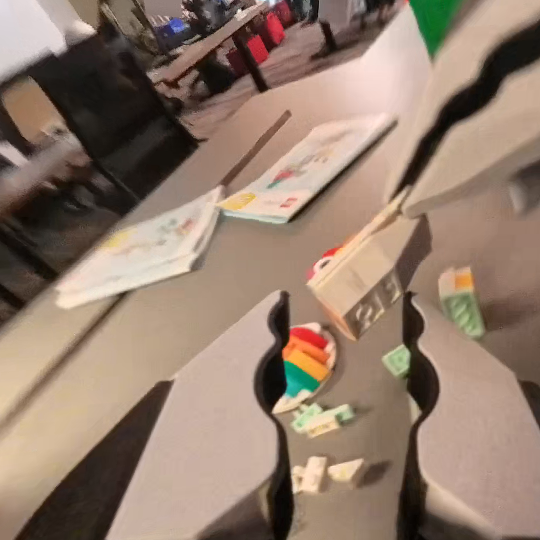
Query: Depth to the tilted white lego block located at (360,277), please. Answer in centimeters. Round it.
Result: 13cm.
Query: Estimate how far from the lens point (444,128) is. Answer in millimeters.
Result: 143mm.
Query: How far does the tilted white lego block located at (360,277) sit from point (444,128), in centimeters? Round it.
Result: 6cm.
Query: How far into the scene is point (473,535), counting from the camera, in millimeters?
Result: 54mm.
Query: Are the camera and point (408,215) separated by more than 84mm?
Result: Yes.
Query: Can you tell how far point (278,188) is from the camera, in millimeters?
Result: 445mm.
